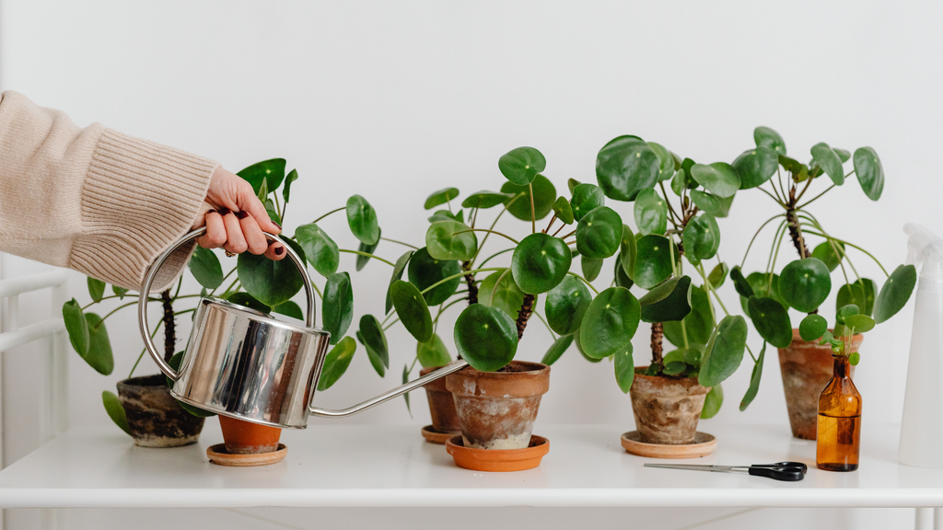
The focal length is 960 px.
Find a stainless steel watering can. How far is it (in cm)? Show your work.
Location: (257, 358)
Opposite edges: (141, 325), (463, 367)
Span in the image = √((463 − 141)² + (367 − 325)²) = 325 px
Physical span ≈ 32.2 cm
Distance from the camera = focal length × physical span ÷ span in the image = 960 × 32.2 ÷ 325 = 95.1 cm
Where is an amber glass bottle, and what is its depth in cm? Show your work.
Location: (839, 421)
Opposite edges: (836, 470), (842, 355)
Span in the image = √((842 − 836)² + (470 − 355)²) = 115 px
Physical span ≈ 13.3 cm
Distance from the camera = focal length × physical span ÷ span in the image = 960 × 13.3 ÷ 115 = 111.0 cm
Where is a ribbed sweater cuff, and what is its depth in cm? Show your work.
Location: (139, 211)
Opposite edges: (110, 282), (161, 146)
Span in the image = √((161 − 110)² + (282 − 146)²) = 145 px
Physical span ≈ 14.7 cm
Distance from the camera = focal length × physical span ÷ span in the image = 960 × 14.7 ÷ 145 = 97.3 cm
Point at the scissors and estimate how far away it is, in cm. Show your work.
Location: (753, 469)
Opposite edges: (644, 464), (804, 471)
Span in the image = √((804 − 644)² + (471 − 464)²) = 160 px
Physical span ≈ 18.0 cm
Distance from the camera = focal length × physical span ÷ span in the image = 960 × 18.0 ÷ 160 = 108.0 cm
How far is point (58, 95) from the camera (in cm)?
135.8
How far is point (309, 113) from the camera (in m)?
1.382
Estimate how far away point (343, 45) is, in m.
1.382
